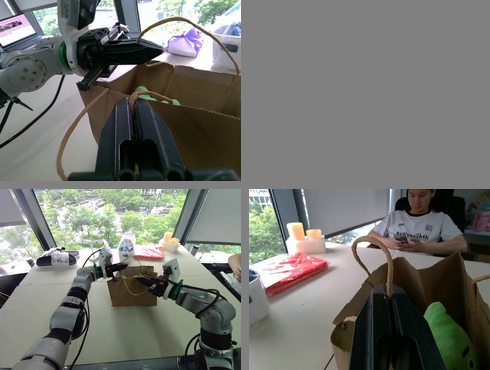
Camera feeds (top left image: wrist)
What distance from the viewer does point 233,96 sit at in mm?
193

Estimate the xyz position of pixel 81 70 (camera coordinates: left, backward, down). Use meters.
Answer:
(0.051, -0.209, -0.027)

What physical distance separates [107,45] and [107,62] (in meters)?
0.021

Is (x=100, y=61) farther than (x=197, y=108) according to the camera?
Yes

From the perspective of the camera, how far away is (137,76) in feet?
0.727

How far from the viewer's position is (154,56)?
171mm

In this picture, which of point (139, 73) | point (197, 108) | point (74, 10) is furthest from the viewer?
point (139, 73)

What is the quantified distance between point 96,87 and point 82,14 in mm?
84

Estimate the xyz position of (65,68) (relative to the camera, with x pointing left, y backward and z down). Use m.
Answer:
(0.079, -0.221, -0.032)

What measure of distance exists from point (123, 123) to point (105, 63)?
13.3cm

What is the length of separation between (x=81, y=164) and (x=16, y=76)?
17.5 centimetres

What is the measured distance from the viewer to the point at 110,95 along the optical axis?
15.0 centimetres

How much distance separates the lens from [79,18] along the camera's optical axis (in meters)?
0.166

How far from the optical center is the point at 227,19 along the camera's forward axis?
1.262 feet

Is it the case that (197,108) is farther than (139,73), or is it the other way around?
(139,73)

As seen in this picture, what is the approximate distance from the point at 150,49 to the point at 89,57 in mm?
77

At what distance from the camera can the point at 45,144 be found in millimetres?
311

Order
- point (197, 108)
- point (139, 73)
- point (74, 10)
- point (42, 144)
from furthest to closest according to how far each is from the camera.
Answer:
point (42, 144), point (139, 73), point (74, 10), point (197, 108)

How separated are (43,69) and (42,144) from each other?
0.600 feet

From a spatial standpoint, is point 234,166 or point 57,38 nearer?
point 234,166

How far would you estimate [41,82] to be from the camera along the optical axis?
0.719 feet

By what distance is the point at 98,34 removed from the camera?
7.10 inches

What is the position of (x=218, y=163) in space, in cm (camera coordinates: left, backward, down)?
(-7.8, -11.4, 5.7)
